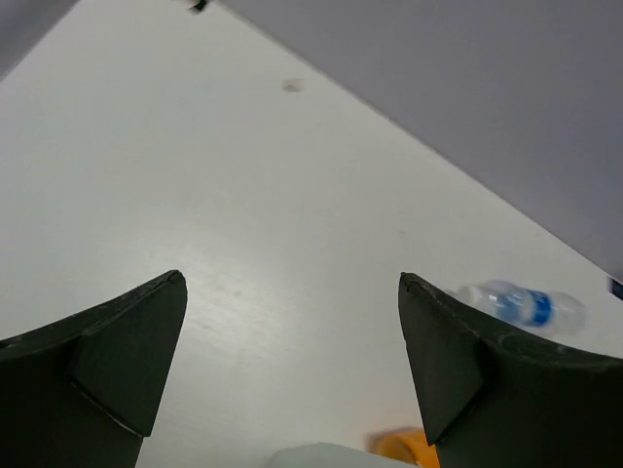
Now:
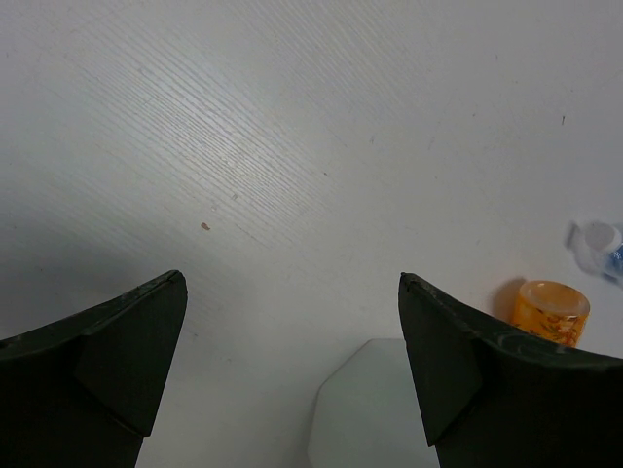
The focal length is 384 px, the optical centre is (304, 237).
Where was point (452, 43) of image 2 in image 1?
[281, 213]
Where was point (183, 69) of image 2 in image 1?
[81, 289]
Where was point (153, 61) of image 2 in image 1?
[60, 291]
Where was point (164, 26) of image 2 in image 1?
[66, 268]
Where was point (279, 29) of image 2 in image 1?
[146, 245]
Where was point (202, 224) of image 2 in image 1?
hidden
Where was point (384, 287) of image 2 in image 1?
[274, 403]
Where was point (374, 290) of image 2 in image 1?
[266, 407]
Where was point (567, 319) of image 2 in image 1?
hidden
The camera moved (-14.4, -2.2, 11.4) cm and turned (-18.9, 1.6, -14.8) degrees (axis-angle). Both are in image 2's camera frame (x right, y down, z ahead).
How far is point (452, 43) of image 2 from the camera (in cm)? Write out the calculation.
Match in image 1: (281, 213)
Lens distortion: small
Corrected for the turn = (281, 213) rotated by (18.9, -1.6, 14.8) degrees = (293, 72)
Disparity in x = 293 - 452 = -159 px
Pixels from centre = 293 - 304 = -11 px
Depth = (focal length * move right - pixels from centre * move ahead) / disparity = (384 * (-14.4) - (-11) * 11.4) / (-159) = (-5529.6 - (-125.4)) / (-159) = -5404.2 / (-159) = 34.0 cm
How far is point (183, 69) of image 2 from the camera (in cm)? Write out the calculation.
Match in image 1: (81, 289)
Lens distortion: small
Corrected for the turn = (81, 289) rotated by (18.9, -1.6, 14.8) degrees = (69, 98)
Disparity in x = 69 - 183 = -114 px
Pixels from centre = 69 - 304 = -235 px
Depth = (focal length * move right - pixels from centre * move ahead) / disparity = (384 * (-14.4) - (-235) * 11.4) / (-114) = (-5529.6 - (-2679)) / (-114) = -2850.6 / (-114) = 25.0 cm
